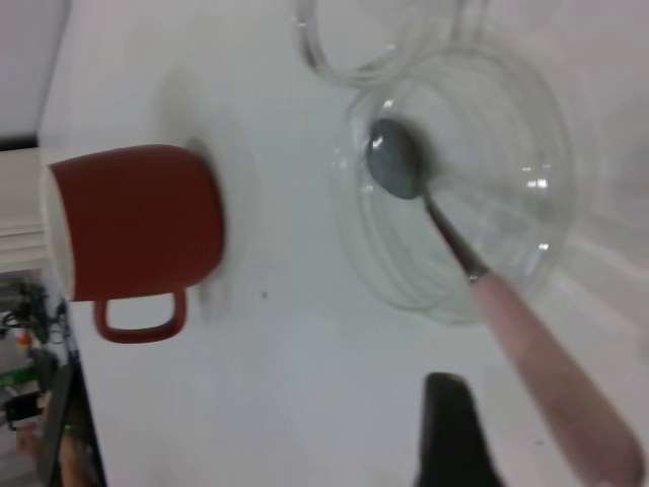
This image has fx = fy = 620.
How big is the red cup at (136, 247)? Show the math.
Actual size ≈ 12.4 cm
Edge pixels: (124, 149), (148, 341)
Size in pixels = √((148 - 124)² + (341 - 149)²) = 193 px
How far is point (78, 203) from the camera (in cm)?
32.7
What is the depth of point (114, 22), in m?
0.51
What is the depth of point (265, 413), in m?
0.36
